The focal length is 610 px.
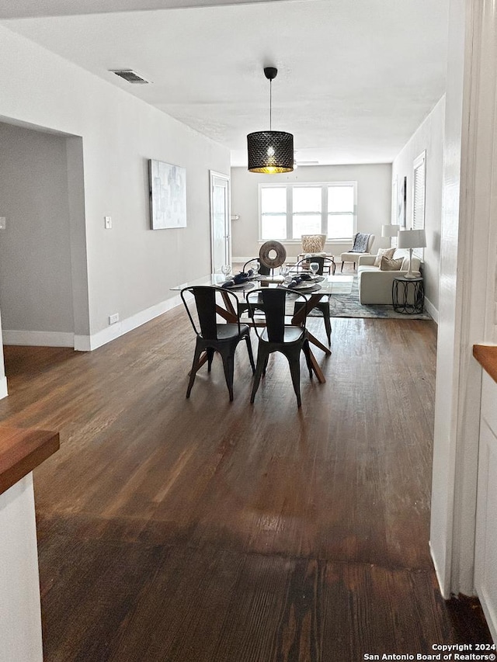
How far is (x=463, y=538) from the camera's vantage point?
2014 mm

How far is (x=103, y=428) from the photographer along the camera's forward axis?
373cm

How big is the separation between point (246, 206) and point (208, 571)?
13.8 meters

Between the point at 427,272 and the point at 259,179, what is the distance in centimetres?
790

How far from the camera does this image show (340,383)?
4.66 metres

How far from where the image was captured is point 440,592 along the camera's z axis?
2.07m

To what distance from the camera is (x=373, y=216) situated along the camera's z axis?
1489cm

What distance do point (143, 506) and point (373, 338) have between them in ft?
13.4

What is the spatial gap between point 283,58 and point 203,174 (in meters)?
4.83

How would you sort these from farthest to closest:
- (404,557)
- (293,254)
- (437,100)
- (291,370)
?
(293,254)
(437,100)
(291,370)
(404,557)

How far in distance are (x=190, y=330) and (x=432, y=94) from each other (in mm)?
3698

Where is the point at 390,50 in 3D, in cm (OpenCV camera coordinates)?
(115, -228, 493)

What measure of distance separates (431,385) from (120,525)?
2791 millimetres

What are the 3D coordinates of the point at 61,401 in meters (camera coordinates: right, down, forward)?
(-1.32, 0.50, 4.29)

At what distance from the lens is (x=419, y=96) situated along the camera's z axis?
6.75 meters

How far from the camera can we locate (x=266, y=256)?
561 cm

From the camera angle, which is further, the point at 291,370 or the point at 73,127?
the point at 73,127

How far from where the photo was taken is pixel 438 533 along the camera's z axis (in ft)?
7.11

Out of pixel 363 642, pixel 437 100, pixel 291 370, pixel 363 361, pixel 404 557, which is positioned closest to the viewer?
pixel 363 642

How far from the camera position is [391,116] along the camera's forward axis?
8023 mm

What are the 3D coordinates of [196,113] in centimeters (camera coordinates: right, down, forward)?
(-66, -277, 773)

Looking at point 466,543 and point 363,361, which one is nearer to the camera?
point 466,543

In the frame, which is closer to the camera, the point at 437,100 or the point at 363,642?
the point at 363,642
